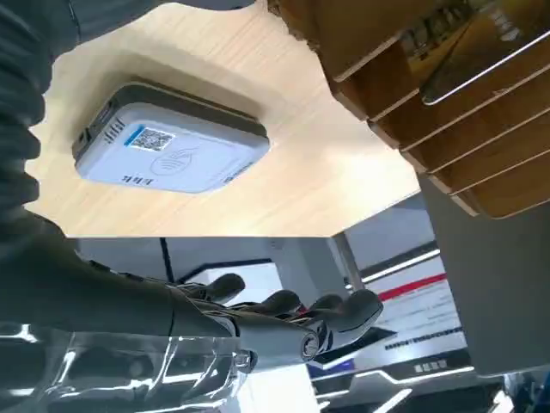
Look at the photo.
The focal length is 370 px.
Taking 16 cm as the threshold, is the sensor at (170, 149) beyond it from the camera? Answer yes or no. Yes
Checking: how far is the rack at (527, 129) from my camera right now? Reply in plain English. Depth: 18.2 cm.
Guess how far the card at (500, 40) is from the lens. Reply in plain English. Close to 10.1 cm.
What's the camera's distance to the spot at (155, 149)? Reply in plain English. I'd estimate 24.8 cm.
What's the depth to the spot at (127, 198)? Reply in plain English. 35.5 cm from the camera.
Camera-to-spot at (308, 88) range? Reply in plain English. The spot at (308, 88) sits about 28.6 cm away.
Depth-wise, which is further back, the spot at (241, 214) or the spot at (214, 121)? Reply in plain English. The spot at (241, 214), I'd say.
